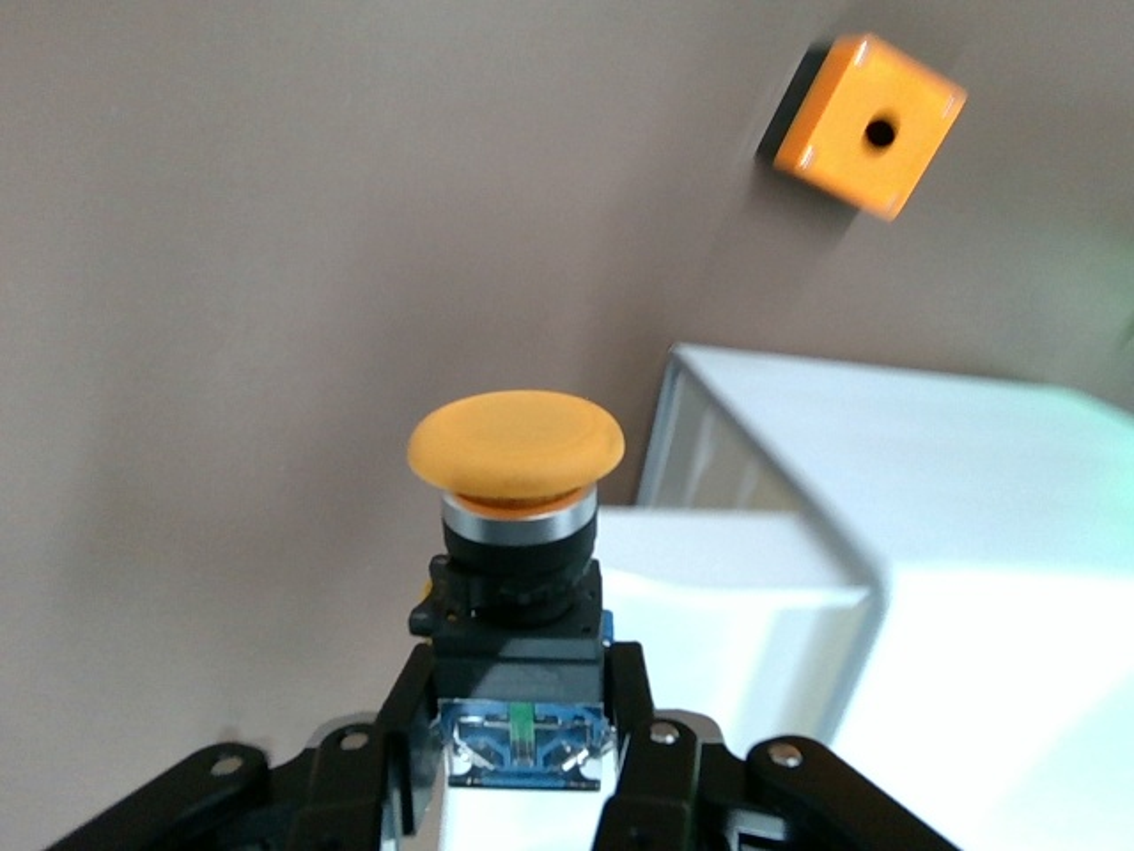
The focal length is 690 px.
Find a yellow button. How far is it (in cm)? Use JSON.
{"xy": [514, 444], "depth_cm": 12.9}
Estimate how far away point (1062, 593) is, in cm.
32.1
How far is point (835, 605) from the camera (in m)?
0.314
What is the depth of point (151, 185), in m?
0.406
